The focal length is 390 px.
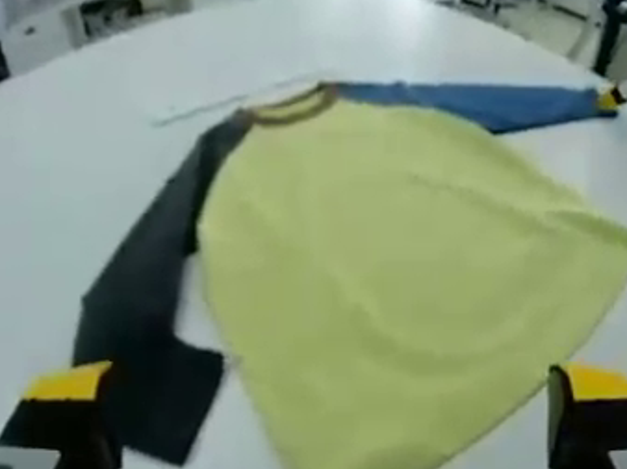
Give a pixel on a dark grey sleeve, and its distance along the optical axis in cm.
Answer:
(147, 325), 26.3 cm

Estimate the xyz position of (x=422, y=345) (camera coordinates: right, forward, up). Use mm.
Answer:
(72, 253, -76)

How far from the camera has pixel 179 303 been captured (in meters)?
0.29

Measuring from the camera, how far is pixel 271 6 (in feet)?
2.81

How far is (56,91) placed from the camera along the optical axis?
24.50 inches

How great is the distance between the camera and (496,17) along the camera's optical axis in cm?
297.2

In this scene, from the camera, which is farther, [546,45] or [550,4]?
[550,4]

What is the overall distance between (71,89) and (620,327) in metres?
0.87

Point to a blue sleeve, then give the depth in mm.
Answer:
(485, 104), 467 mm

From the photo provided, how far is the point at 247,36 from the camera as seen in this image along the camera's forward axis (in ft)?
2.31

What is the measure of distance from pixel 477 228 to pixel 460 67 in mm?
365

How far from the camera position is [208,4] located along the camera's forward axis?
6.469 feet

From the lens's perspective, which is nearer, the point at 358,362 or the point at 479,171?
the point at 358,362

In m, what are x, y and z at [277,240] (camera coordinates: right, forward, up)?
(-0.030, 0.326, -0.005)

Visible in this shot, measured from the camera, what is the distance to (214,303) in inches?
11.38

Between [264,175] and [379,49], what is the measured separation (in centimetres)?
38.3

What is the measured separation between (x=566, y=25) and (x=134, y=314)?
470.1 centimetres

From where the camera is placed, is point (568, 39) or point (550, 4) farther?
point (550, 4)

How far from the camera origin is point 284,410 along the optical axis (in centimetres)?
23.0

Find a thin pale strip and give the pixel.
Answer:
[210, 99]
